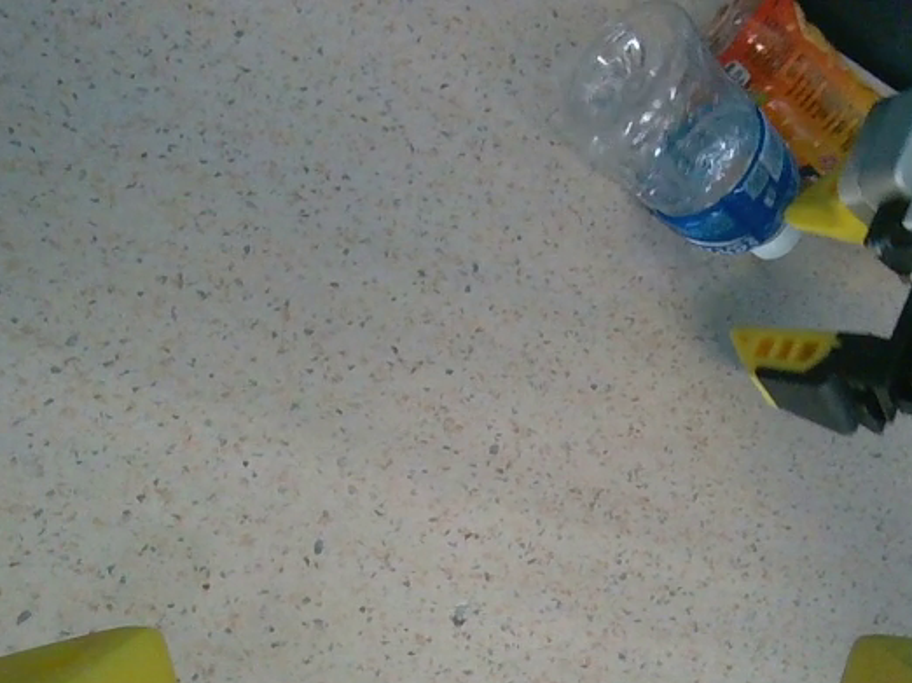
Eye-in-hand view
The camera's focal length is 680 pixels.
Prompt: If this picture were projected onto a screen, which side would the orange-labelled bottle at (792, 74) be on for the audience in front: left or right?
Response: right

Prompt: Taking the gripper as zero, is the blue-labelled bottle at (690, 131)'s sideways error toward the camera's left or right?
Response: right

